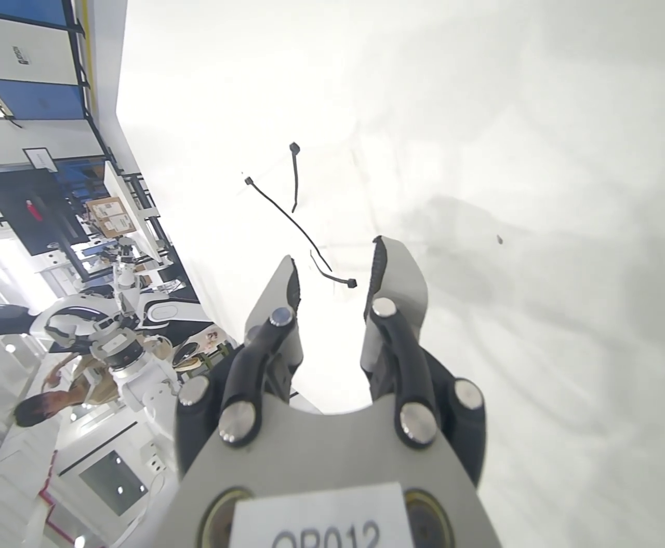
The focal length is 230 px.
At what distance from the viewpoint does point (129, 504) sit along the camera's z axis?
11.495ft

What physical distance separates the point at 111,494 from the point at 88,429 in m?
1.030

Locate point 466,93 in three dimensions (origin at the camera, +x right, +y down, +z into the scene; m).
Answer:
(0.046, -0.064, 0.091)

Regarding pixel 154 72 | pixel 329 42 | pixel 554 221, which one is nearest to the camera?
pixel 554 221

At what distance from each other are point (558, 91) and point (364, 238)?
0.111 meters

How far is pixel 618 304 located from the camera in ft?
0.276

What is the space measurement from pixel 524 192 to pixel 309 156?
0.422ft

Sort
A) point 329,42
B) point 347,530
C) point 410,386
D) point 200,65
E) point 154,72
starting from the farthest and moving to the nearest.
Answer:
point 154,72 > point 200,65 > point 329,42 > point 410,386 > point 347,530

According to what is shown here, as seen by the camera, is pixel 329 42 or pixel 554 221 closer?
pixel 554 221

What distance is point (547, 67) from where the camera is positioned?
74 millimetres

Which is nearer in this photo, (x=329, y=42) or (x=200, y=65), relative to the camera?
(x=329, y=42)

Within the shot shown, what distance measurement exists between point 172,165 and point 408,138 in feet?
1.334

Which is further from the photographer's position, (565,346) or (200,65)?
(200,65)

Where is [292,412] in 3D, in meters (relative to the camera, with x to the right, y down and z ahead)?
(-0.015, 0.042, 0.061)

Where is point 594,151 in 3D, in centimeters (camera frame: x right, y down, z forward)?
(7.9, -3.4, 7.5)

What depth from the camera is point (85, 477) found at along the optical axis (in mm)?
3293

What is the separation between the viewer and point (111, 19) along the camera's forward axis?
1.779m

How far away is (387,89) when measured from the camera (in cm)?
11.0

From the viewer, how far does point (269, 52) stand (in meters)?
0.146

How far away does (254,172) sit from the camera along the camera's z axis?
217 mm

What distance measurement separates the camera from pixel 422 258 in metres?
0.136

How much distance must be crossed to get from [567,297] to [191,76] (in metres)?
0.328

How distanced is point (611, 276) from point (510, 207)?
40 millimetres
